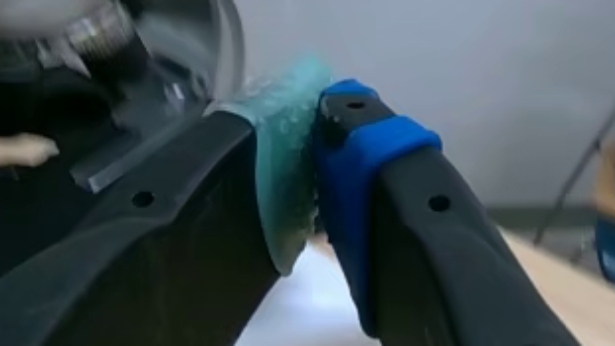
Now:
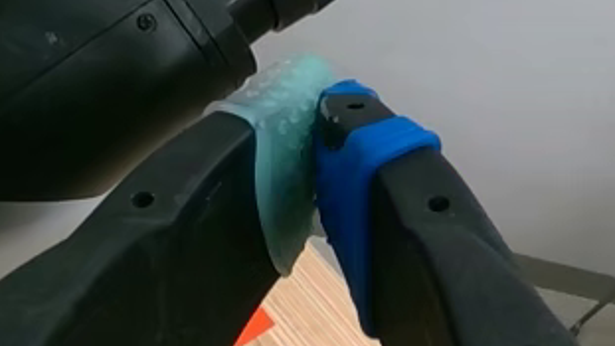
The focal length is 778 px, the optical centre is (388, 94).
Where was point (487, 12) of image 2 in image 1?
out of view
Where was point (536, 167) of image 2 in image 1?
[453, 117]
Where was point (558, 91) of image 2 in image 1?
[454, 40]
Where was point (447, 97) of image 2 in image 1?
[360, 72]
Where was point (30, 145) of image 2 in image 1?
out of view
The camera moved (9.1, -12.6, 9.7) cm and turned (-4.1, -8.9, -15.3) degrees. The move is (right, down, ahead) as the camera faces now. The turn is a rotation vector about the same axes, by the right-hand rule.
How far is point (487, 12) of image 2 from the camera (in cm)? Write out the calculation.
In image 1: out of view, so can't triangulate
Depth by eye ≈ 118.4 cm
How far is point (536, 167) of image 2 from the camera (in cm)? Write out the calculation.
In image 1: (453, 117)
Lens distortion: small
With the camera's turn undone = (453, 117) rotated by (4.1, 8.9, 15.3) degrees = (575, 95)
Shift in y = 95 - 167 = -72 px
Pixels from centre = 95 - 94 = 1 px
Depth = (focal length * move down - pixels from centre * move ahead) / shift = (778 * (-12.6) - 1 * 9.7) / (-72) = (-9802.8 - 9.7) / (-72) = -9812.5 / (-72) = 136.3 cm
